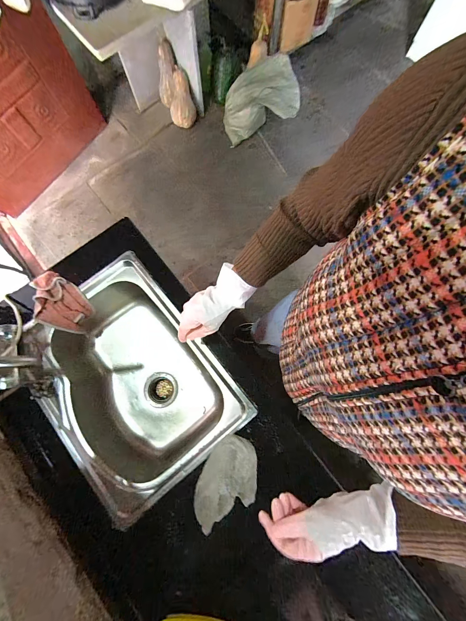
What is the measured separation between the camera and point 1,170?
1389mm

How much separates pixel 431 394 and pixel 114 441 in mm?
794

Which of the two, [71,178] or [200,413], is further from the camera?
[71,178]

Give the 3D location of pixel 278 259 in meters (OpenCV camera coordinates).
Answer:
(0.081, -0.091, 0.474)

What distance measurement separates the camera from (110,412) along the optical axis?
2.686 feet

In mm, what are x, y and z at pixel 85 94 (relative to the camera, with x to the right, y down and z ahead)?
(-856, -1252, 1544)

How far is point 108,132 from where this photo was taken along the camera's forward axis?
172.0cm

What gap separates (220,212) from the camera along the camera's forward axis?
1665mm

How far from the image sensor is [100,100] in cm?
165.4

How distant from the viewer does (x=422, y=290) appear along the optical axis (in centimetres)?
19.2

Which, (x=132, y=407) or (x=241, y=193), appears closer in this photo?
(x=132, y=407)

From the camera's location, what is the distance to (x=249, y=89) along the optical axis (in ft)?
5.27

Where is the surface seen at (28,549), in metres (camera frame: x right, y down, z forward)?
(-0.392, 0.459, 0.512)

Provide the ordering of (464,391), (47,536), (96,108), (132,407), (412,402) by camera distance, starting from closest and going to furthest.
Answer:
(464,391), (412,402), (47,536), (132,407), (96,108)

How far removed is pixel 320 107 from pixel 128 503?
2296mm

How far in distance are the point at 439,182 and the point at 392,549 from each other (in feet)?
1.45

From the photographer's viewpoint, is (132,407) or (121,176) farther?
(121,176)

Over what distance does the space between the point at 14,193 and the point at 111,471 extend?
1.65 meters

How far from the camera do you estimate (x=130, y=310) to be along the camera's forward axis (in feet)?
2.93

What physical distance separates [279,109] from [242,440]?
6.259ft

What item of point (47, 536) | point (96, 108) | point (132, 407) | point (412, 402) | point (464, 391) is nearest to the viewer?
point (464, 391)

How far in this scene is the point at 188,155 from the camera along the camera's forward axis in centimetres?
171.7

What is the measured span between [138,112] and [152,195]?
2.062 ft
